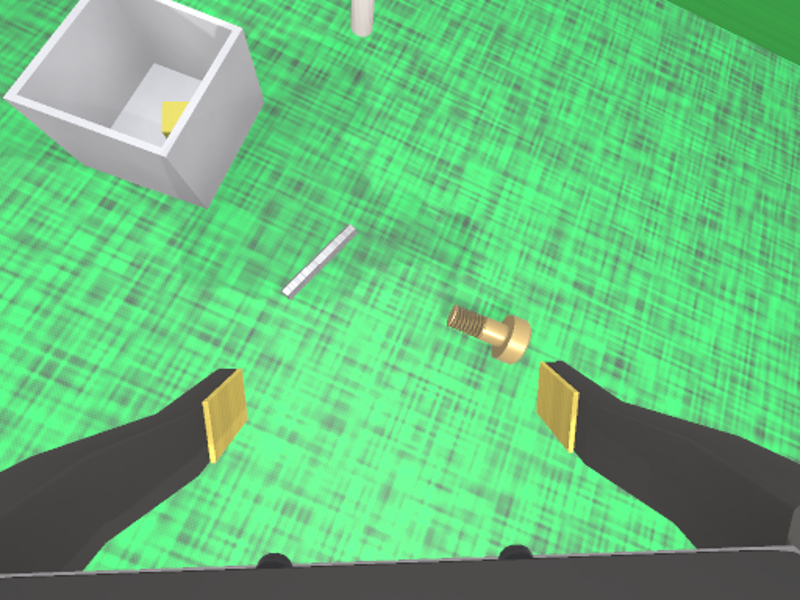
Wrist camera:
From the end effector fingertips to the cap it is 29.2 cm.
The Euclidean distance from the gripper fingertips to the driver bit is 13.2 cm.
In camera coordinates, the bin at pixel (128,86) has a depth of 24.2 cm.
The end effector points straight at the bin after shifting 17.7 cm left and 15.0 cm up.
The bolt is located 11.6 cm from the end effector's fingertips.
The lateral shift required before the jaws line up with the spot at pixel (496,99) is 8.7 cm right.
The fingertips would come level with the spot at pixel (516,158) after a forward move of 18.1 cm.
